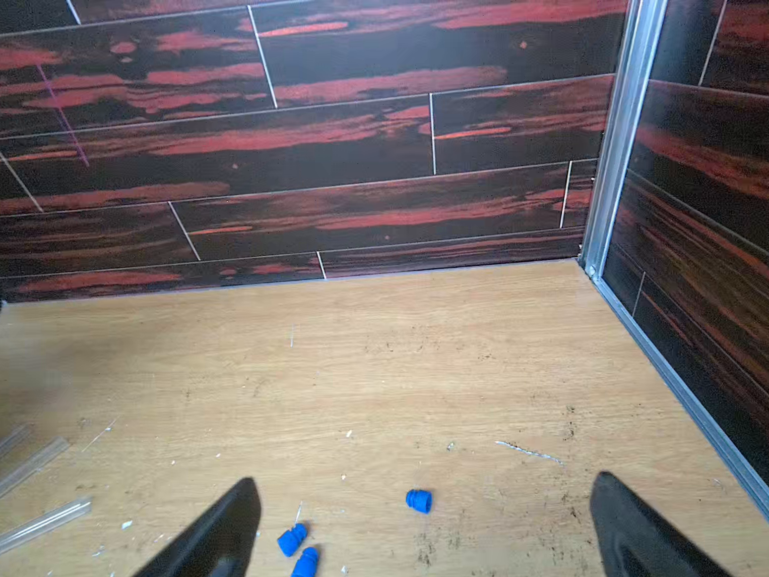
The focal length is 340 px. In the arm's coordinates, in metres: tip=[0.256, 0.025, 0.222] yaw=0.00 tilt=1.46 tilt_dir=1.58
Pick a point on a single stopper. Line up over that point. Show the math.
Single stopper: at (418, 502)
Going straight down, the gripper lands: below the picture
Offset right in the picture ≈ -0.017 m
Offset up in the picture ≈ 0.105 m
Picture right, in the arm's axes = (cos(yaw), sin(yaw)) = (cos(0.00), sin(0.00)) = (1.000, 0.000)
Picture up, in the arm's axes = (-sin(yaw), cos(yaw)) = (0.000, 1.000)
Move = offset right × picture right + offset up × picture up = -0.017 × (1.000, 0.000) + 0.105 × (0.000, 1.000) = (-0.017, 0.105) m
Goal = tip + move = (0.256, 0.025) + (-0.017, 0.105) = (0.239, 0.130) m
Distance to move = √((-0.017)² + 0.105²) = 0.106 m
Already lined up (within 0.02 m)? 0.106 ≥ 0.02, so no
